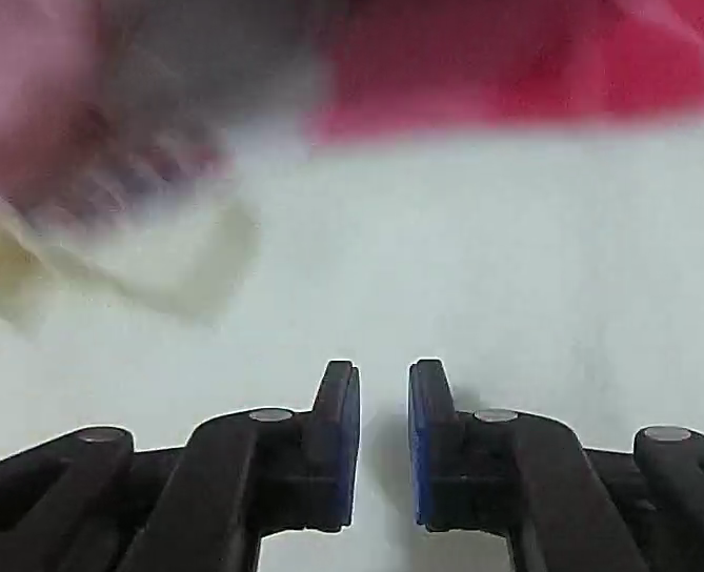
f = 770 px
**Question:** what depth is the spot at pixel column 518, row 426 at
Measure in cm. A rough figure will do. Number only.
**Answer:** 10

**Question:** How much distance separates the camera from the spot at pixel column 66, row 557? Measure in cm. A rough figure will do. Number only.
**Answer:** 7

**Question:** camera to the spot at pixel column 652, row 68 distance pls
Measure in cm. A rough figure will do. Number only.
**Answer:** 21

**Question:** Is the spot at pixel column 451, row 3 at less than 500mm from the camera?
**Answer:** yes

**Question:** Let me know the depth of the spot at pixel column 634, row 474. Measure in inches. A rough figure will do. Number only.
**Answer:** 3

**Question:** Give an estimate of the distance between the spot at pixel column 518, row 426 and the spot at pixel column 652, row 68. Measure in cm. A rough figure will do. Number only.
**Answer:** 15

